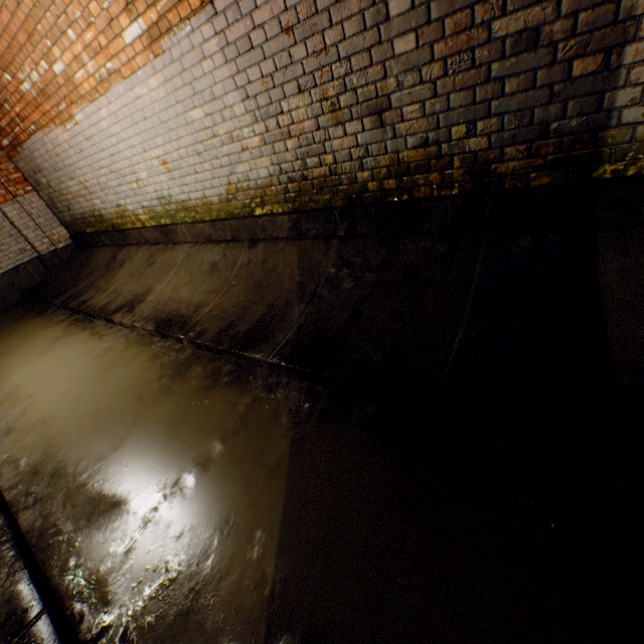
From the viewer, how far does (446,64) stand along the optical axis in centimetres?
196

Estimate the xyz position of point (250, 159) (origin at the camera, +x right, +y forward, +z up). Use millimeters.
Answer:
(-716, 3203, 1617)

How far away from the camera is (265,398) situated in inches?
91.6

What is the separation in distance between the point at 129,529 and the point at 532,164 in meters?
3.27

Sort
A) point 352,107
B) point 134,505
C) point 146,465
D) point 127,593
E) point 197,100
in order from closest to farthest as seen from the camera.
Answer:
1. point 127,593
2. point 134,505
3. point 146,465
4. point 352,107
5. point 197,100

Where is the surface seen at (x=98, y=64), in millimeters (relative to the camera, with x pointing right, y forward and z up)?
(-2387, 3434, 2742)

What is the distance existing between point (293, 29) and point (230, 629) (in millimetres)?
3457

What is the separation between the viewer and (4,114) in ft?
16.9

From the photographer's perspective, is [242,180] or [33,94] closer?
[242,180]

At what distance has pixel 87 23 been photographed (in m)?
3.14

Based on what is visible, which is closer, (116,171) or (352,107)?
(352,107)

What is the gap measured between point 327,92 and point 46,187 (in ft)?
21.8

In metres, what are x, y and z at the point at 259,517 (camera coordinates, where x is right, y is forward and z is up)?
(-0.32, 1.66, -1.01)

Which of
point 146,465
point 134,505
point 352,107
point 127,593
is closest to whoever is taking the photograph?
point 127,593

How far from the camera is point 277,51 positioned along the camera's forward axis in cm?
241

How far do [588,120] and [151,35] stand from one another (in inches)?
138

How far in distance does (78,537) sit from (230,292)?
229 centimetres

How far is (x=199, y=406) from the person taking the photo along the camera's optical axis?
2.47m

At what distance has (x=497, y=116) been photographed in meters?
1.98

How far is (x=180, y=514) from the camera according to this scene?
180cm

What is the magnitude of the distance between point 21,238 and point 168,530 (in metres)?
7.93

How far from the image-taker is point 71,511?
204 centimetres

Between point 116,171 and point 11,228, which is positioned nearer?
point 116,171
